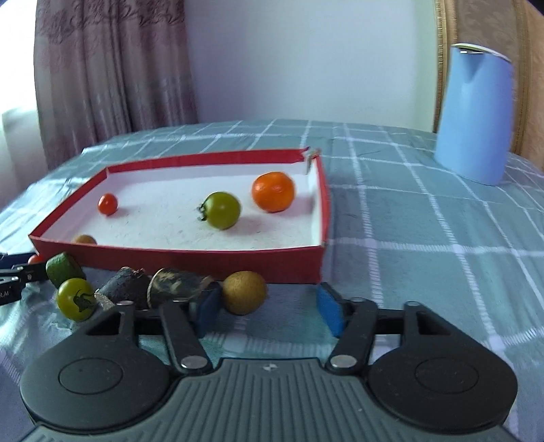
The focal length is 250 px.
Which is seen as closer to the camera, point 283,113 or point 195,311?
point 195,311

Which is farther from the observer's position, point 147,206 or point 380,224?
point 147,206

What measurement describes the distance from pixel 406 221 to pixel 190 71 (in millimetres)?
1396

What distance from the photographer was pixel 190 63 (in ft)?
3.77

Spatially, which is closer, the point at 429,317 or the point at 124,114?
the point at 429,317

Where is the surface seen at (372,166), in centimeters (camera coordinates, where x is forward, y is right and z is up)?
(34.7, 15.2, 8.9)

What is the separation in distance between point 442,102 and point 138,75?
4.079 ft

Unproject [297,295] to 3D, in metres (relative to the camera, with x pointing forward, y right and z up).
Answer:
(0.170, 0.020, -0.048)

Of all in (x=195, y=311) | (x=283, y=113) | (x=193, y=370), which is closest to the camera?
(x=193, y=370)

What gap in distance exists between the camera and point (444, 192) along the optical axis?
0.909 feet

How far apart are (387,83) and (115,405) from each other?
112.4 centimetres

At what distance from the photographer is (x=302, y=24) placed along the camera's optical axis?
83.1 cm

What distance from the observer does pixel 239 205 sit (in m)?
0.23

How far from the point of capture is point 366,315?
81 millimetres

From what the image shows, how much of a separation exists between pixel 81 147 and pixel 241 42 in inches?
34.40

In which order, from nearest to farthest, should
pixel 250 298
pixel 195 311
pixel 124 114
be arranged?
pixel 195 311
pixel 250 298
pixel 124 114

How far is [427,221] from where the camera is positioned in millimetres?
229

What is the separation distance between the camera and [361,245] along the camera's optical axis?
20.8 centimetres

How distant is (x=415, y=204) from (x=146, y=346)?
0.29m

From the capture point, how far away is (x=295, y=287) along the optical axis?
0.18 metres

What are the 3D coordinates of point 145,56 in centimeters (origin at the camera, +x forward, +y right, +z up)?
(90.7, -59.4, 81.4)

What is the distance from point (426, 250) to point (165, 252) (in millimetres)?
216

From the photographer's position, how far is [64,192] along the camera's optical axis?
1.189 ft
